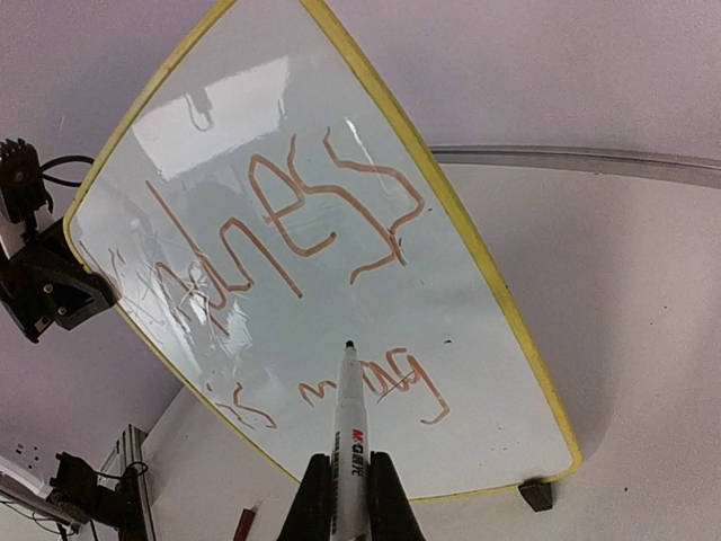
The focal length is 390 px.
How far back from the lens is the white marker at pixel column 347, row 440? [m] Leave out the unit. 0.096
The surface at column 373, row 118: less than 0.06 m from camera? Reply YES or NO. NO
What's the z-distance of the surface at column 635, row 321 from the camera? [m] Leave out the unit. 0.237
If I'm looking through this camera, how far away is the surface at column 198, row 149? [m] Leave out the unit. 0.150
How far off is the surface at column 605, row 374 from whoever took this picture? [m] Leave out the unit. 0.233
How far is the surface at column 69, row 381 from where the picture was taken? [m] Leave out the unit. 0.563
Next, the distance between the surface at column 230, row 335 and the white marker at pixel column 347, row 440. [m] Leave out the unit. 0.128
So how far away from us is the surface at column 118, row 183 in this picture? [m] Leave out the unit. 0.169
